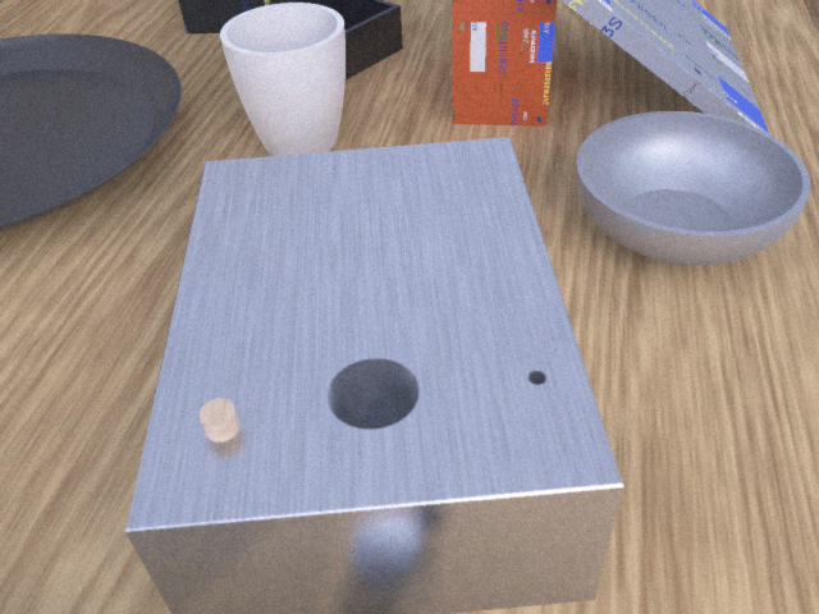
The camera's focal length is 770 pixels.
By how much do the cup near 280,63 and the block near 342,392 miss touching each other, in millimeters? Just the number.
101
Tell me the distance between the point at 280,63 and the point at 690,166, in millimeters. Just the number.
250
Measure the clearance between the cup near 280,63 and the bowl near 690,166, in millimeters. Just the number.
157
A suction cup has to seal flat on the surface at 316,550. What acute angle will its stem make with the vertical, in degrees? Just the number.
90
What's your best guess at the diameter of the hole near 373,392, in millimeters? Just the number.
32
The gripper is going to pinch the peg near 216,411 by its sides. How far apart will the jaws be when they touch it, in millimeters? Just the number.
11
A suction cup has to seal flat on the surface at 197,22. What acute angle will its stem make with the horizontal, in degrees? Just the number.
0
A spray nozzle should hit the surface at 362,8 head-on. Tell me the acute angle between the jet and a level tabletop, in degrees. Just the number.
0
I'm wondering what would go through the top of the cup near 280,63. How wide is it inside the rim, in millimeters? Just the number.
68
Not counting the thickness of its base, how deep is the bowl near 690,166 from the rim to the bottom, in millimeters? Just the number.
36
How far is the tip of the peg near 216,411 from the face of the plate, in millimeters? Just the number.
9
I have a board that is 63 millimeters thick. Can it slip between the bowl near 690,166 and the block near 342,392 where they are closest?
No
